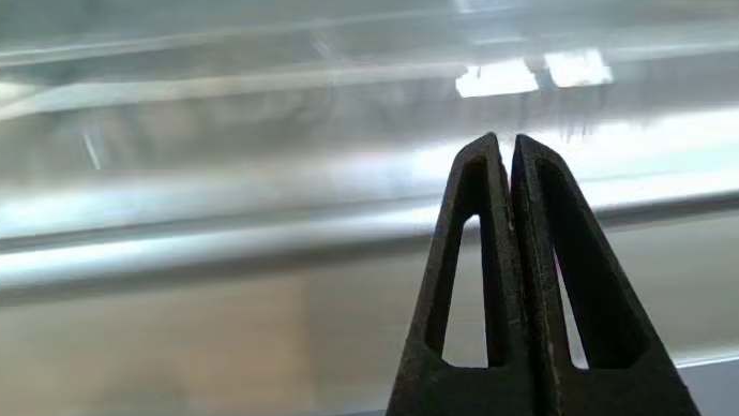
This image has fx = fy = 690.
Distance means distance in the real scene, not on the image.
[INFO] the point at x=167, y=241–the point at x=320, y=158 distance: 6.1 cm
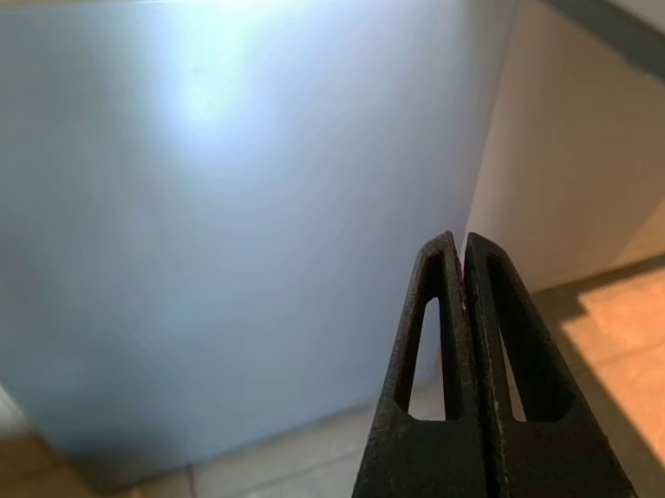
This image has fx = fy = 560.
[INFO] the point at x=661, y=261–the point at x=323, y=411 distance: 91.0 cm
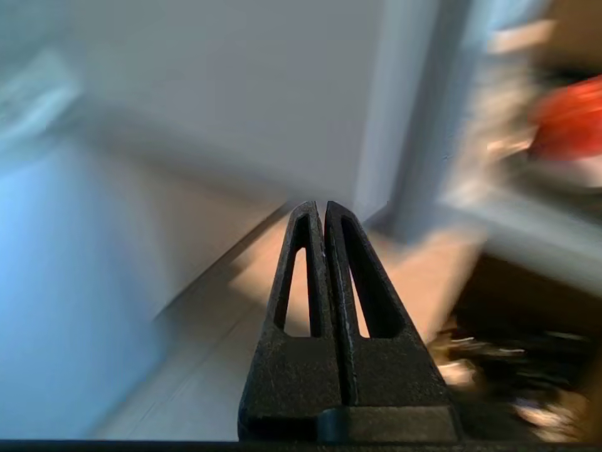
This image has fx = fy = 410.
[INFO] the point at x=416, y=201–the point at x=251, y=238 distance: 114.9 cm
